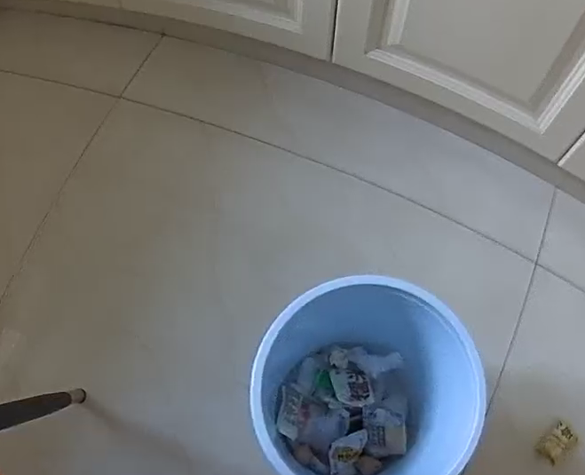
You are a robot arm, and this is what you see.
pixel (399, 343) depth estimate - 69 centimeters.
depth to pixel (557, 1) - 58 centimeters.
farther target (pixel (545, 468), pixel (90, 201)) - Pixel (90, 201).
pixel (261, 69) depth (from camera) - 99 centimeters.
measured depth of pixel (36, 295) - 83 centimeters.
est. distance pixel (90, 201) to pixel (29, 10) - 56 centimeters.
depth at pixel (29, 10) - 108 centimeters.
